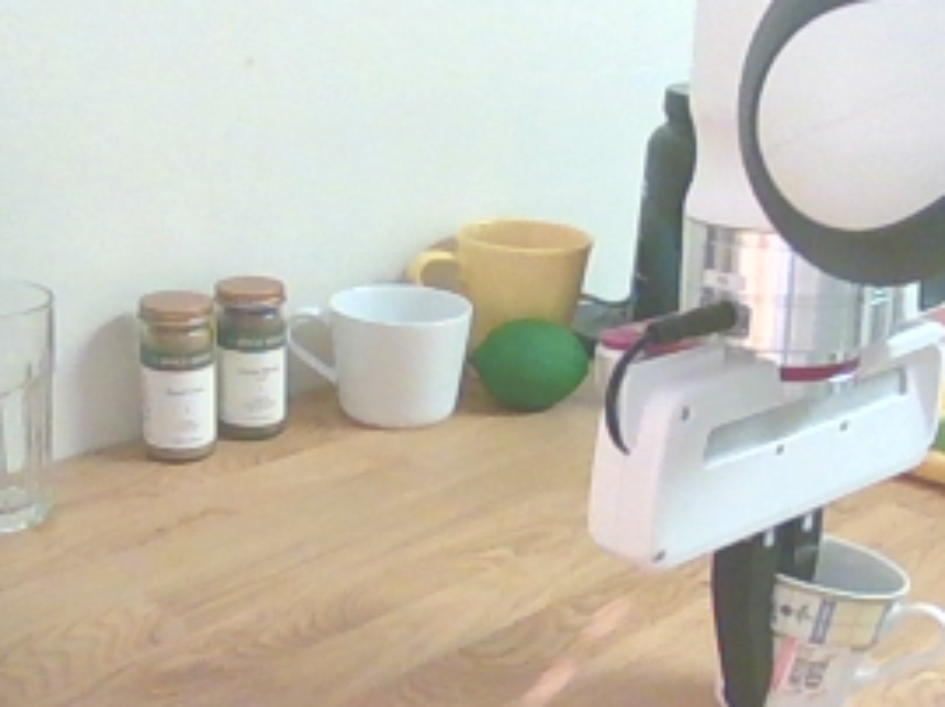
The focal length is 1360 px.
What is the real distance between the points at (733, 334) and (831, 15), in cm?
16.3
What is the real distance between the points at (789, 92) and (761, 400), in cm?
17.0
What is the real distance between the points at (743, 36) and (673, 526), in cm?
18.3
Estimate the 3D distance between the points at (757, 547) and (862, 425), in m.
0.073
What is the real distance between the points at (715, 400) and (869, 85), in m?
0.162
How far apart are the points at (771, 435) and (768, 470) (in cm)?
1.5
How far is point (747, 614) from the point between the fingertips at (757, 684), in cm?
4.7
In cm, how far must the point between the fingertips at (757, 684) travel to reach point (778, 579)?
6.0
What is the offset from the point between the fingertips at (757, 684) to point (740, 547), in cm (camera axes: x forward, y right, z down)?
-4.4, -1.9, -6.4
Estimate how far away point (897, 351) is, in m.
0.592
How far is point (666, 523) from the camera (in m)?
0.524
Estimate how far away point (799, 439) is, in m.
0.565
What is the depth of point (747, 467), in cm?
54.7
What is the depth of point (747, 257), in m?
0.521
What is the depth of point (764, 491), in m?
0.559
